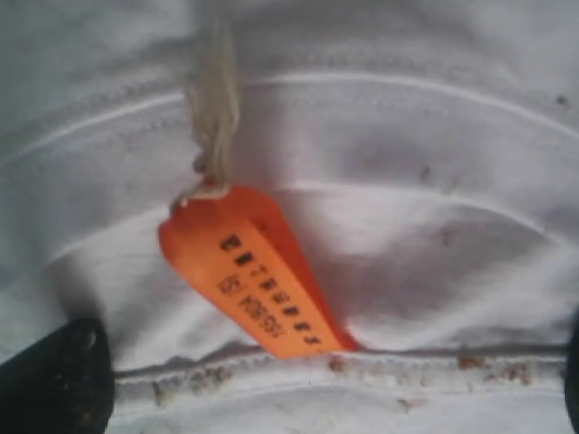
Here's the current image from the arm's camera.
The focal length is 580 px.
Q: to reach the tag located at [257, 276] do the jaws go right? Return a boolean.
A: False
